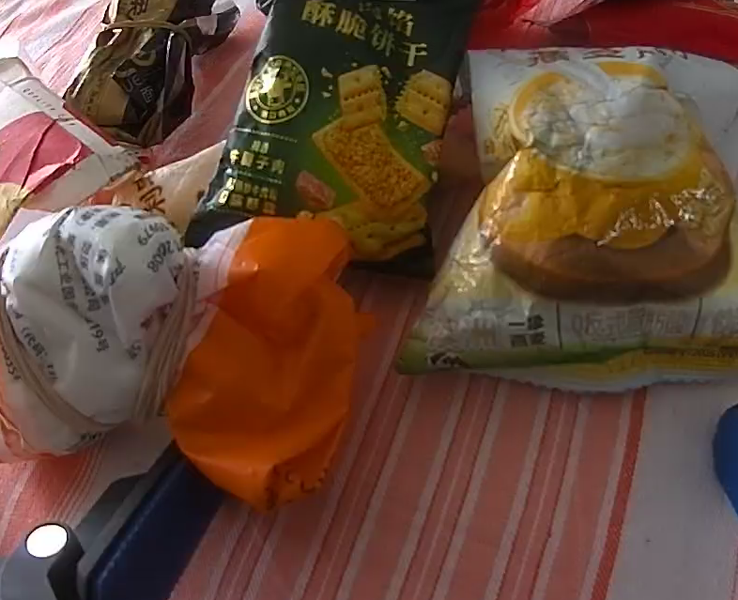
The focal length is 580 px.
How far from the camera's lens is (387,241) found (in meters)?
0.120

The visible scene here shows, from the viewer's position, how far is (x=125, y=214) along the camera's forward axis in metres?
0.096

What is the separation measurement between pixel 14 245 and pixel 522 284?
0.096 m

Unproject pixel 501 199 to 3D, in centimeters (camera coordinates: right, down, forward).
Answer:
(2.3, -1.8, 9.9)

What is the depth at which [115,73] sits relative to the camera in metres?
0.165

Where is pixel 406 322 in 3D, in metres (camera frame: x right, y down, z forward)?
(0.008, 0.005, 0.129)

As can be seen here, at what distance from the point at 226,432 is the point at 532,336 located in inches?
2.20

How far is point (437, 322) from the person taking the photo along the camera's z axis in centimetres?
10.3

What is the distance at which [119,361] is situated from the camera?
0.312ft

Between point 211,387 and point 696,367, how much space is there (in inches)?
3.53

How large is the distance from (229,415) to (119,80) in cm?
12.5

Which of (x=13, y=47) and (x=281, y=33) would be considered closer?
(x=281, y=33)

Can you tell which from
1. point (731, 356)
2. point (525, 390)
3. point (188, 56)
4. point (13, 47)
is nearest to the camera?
point (731, 356)

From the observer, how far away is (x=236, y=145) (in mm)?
113

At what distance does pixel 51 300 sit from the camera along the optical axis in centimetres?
9.2

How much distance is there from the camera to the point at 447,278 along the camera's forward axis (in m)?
0.105

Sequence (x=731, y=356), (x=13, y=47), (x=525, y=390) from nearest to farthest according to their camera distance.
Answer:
(x=731, y=356) < (x=525, y=390) < (x=13, y=47)

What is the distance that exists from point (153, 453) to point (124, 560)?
0.160 feet

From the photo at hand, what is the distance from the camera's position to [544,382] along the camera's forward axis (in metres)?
0.109

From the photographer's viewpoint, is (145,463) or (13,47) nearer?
(145,463)

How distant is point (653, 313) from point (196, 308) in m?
0.080

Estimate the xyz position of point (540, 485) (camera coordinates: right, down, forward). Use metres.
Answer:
(0.032, 0.036, 0.104)

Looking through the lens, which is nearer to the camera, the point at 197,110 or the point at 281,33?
the point at 281,33
